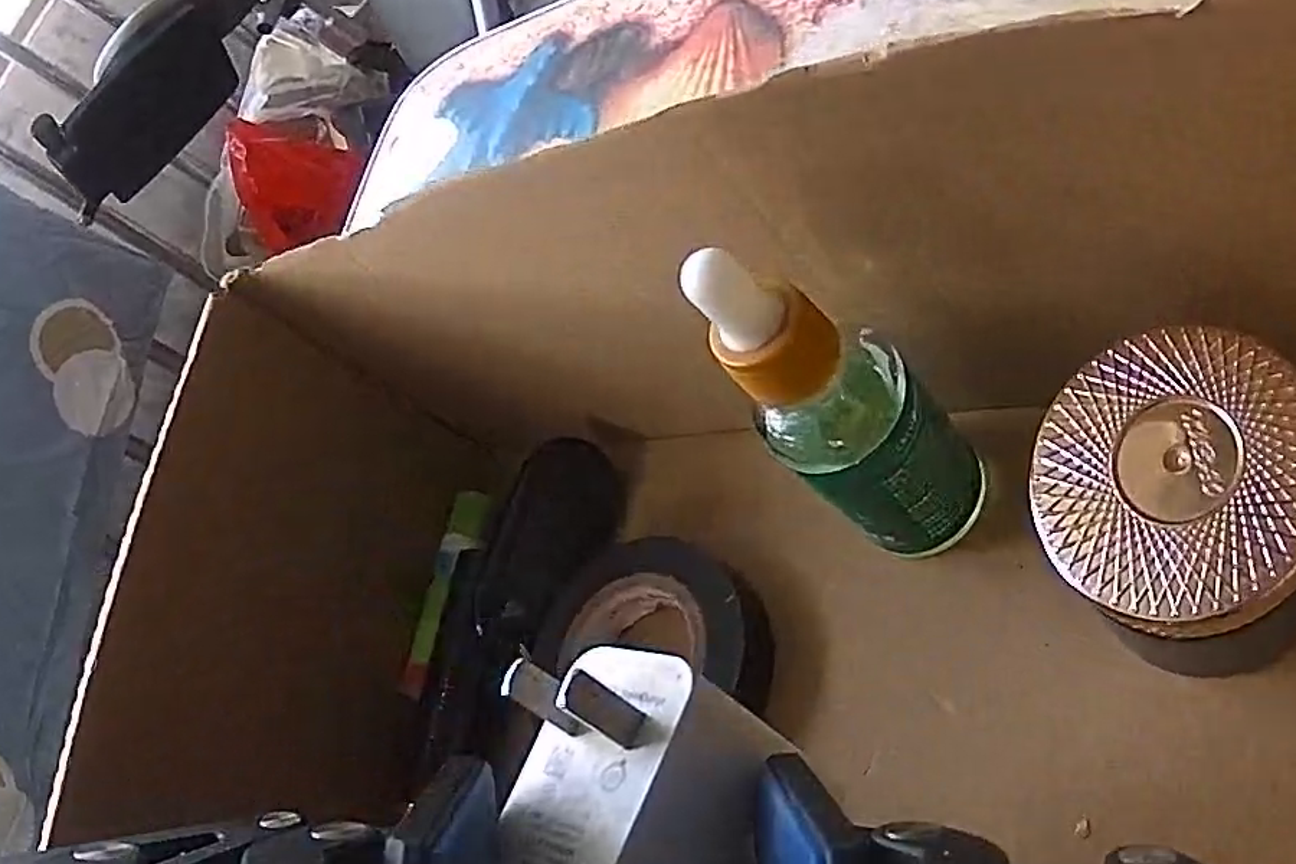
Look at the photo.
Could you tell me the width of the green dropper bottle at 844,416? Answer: about 1.2 in
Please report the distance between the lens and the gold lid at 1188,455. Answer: about 6.8 in
